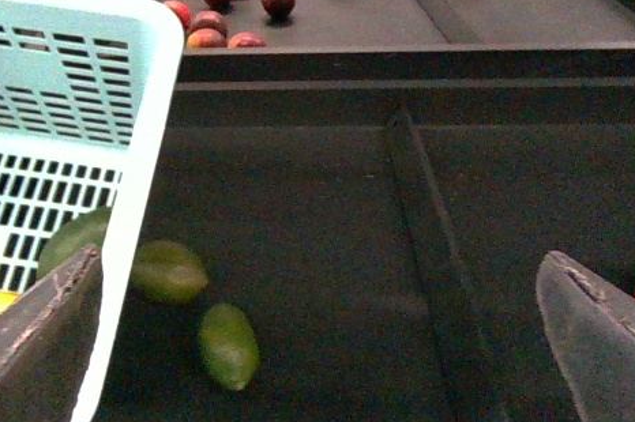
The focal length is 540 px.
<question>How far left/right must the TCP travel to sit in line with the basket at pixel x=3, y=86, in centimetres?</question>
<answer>24.0 cm to the left, roughly.</answer>
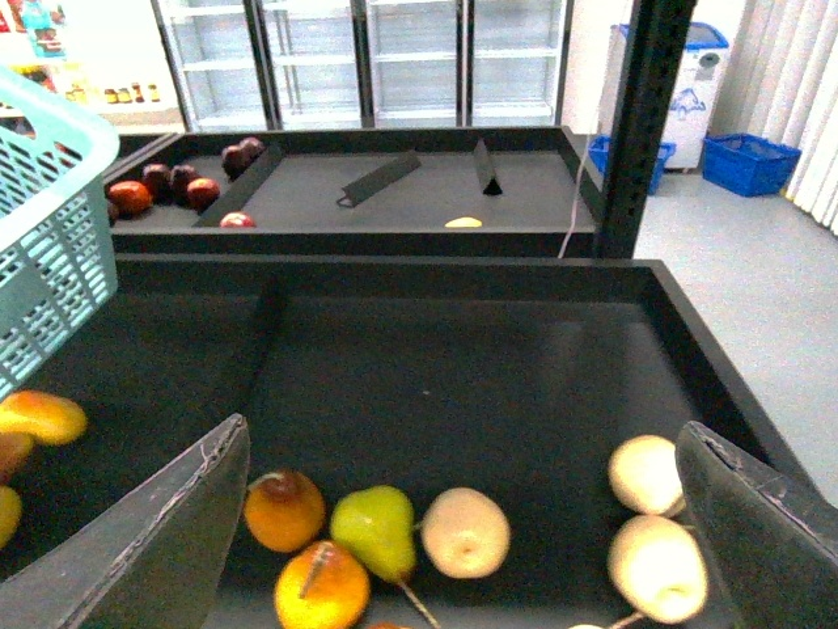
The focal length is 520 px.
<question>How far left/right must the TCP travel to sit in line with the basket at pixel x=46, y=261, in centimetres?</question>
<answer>28.0 cm to the left, roughly.</answer>
